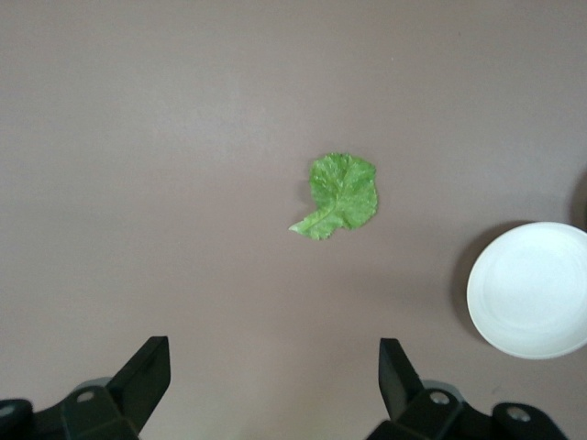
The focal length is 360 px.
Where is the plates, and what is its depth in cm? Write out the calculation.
Position in the image: (534, 291)
Edge pixels: (526, 225), (526, 357)
Apparent span = 357 - 225 = 132 px
Physical span ≈ 22.1 cm
Depth = focal length × physical span / apparent span = 360 × 22.1 / 132 = 60.3 cm
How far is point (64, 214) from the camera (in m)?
0.65
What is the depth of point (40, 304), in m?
0.68
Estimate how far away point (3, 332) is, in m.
0.70
